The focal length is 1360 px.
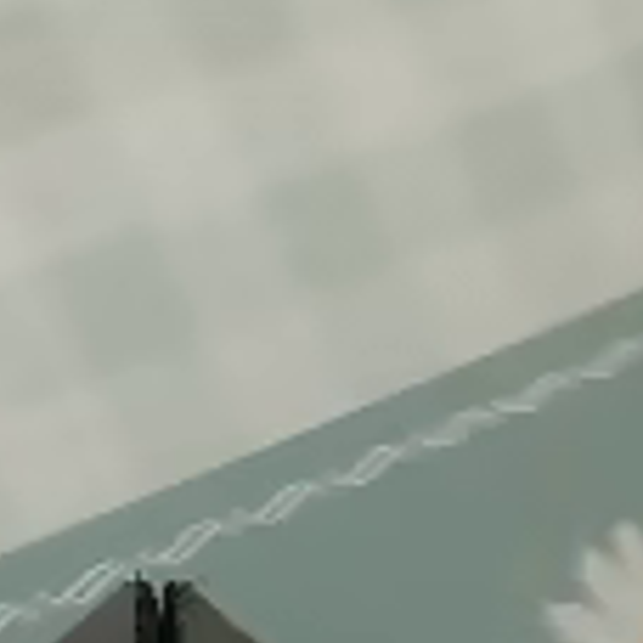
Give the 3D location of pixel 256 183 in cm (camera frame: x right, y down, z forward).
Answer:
(-2.1, -4.5, 44.9)

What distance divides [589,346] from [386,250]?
0.085m

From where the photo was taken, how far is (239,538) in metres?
0.426

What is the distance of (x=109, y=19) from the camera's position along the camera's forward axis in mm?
437

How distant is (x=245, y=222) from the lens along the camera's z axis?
0.445 meters

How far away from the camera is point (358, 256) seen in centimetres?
46.1

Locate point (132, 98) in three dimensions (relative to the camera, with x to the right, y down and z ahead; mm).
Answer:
(-60, -71, 435)

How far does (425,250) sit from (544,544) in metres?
0.109

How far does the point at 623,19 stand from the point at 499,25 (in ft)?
0.180

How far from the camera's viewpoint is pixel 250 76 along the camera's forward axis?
455 millimetres

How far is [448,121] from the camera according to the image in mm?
486

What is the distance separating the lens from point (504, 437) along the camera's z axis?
47.2 cm

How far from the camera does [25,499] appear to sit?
0.398 metres

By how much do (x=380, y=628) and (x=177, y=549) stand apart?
0.075 meters

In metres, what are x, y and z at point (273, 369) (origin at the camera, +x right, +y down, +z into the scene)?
(-0.015, 0.016, 0.440)

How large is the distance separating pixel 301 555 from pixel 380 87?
0.163 meters

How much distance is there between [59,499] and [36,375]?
38 mm

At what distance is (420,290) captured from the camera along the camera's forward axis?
468mm
